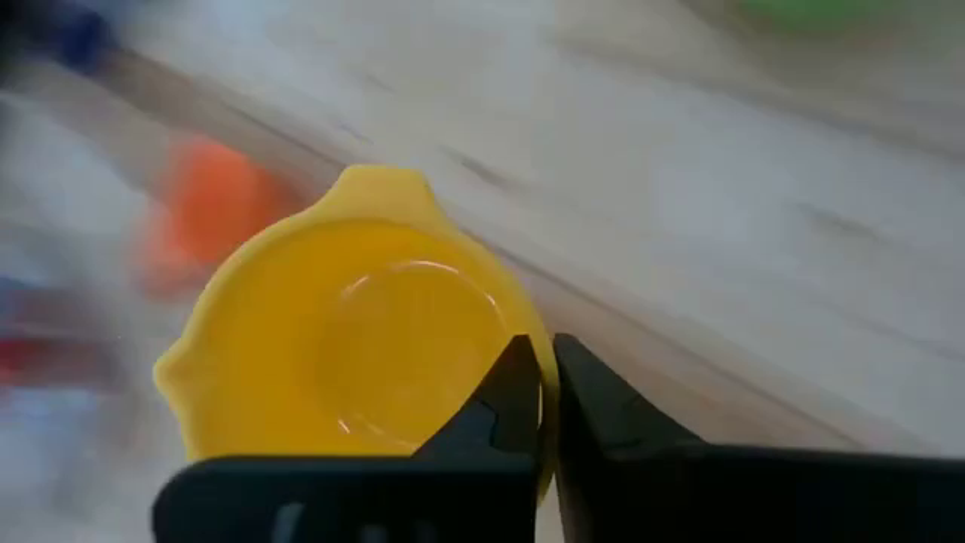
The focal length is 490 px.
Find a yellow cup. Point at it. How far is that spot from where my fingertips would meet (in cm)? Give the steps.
Where the fingertips would meet: pixel (537, 359), depth ~ 10.9 cm
Yellow cup: pixel (356, 319), depth ~ 13.0 cm
Ahead = object depth - fingertip depth = 13.0 - 10.9 = 2.1 cm
Right of the fingertips ~ -4.6 cm
Down from the fingertips ~ -0.7 cm
Distance = sqrt(ahead**2 + right**2 + down**2) = sqrt(2.1**2 + (-4.6)**2 + (-0.7)**2) = 5.1 cm
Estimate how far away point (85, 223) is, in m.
0.36
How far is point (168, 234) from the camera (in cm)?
24.8
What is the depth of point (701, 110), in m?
0.16
